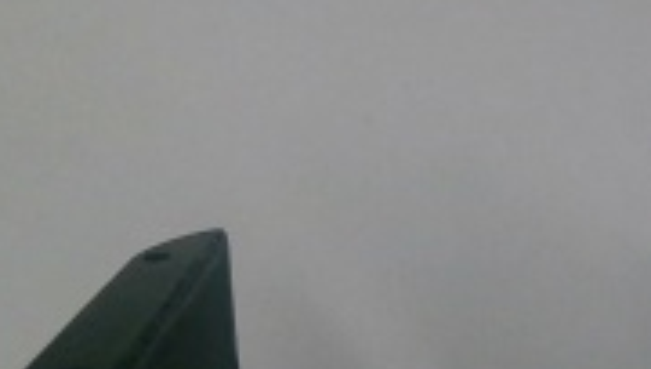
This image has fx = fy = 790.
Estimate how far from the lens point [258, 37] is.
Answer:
198mm
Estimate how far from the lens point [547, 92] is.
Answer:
179mm
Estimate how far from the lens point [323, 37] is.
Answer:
196mm
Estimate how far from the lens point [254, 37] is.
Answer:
198mm
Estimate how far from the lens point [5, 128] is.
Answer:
187mm
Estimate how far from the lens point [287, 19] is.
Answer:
201mm
